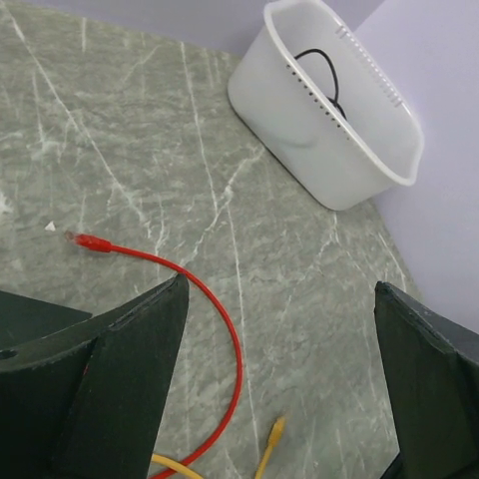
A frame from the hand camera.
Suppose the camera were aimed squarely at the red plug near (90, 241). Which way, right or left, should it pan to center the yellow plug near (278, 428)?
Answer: Right
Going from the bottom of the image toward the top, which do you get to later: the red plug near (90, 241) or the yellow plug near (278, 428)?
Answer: The red plug
